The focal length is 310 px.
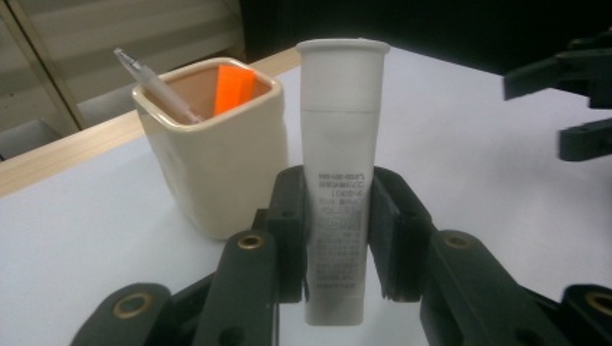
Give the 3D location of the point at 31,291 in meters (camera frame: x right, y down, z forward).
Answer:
(-0.184, 0.080, 0.208)

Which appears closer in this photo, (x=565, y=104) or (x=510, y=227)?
(x=510, y=227)

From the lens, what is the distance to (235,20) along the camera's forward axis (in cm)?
173.7

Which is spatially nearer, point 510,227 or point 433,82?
point 510,227

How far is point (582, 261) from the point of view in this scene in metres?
0.23

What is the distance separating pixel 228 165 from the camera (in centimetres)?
19.2

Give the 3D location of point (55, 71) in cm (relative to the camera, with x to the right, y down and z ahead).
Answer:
(-92.3, -37.4, 114.6)

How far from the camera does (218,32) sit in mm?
1672

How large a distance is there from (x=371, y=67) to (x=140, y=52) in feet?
5.16

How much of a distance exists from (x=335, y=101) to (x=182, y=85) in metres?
0.18

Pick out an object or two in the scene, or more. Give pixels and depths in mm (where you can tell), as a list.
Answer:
- white tube (337,188): 90 mm
- clear pen (155,85)

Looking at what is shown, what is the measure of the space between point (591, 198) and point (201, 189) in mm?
330

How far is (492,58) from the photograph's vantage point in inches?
25.23

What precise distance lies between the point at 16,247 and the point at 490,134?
1.483ft

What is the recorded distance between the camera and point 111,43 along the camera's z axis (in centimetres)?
127.0

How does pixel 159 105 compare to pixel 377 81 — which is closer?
pixel 377 81

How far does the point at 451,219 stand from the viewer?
0.841 feet

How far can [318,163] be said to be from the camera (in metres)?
0.09
